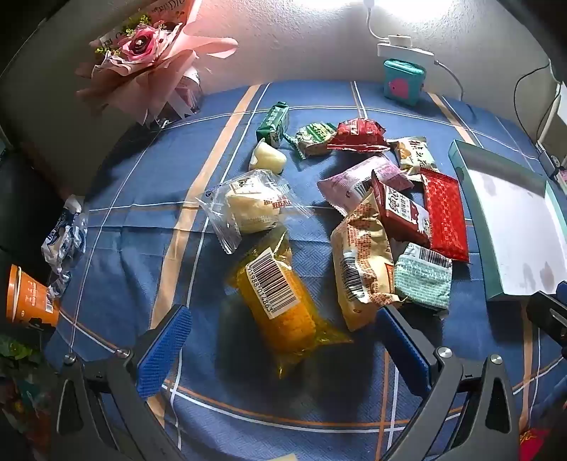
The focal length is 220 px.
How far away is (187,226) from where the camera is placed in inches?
9.76

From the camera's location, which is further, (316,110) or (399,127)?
(316,110)

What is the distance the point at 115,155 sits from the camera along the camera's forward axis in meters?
0.408

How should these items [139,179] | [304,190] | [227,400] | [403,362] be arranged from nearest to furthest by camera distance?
[403,362]
[227,400]
[304,190]
[139,179]

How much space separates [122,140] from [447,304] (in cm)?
76.4

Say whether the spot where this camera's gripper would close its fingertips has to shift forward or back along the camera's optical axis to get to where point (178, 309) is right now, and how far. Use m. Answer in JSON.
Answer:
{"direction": "back", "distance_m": 0.029}

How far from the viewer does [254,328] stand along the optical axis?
0.183 m

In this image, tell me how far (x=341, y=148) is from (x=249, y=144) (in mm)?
142

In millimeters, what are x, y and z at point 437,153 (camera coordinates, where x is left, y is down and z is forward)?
(-234, -136, 248)

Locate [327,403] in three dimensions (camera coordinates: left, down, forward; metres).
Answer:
(-0.038, 0.133, 0.143)

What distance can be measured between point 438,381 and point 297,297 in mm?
108

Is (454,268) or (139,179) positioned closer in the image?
(454,268)

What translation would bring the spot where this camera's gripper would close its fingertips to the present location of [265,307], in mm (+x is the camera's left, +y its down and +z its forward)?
(12, 10, 18)

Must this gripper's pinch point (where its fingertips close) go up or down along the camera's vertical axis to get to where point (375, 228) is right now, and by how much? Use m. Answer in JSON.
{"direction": "up", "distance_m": 0.047}

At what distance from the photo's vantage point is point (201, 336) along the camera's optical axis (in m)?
0.185

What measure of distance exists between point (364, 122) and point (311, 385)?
292 mm

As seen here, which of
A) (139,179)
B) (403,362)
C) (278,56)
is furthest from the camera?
(278,56)

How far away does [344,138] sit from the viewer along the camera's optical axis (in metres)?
0.234

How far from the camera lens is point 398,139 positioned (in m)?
0.245

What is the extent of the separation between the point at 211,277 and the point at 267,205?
93mm

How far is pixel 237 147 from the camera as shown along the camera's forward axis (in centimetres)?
30.6

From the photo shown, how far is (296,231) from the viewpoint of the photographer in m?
0.222

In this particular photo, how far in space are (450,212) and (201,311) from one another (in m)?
0.287

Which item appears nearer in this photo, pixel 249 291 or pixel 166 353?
pixel 166 353

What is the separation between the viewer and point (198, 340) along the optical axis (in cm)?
18.4

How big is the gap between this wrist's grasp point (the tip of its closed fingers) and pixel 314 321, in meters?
0.035

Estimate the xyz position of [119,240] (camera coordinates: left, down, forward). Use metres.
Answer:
(0.245, -0.005, 0.262)
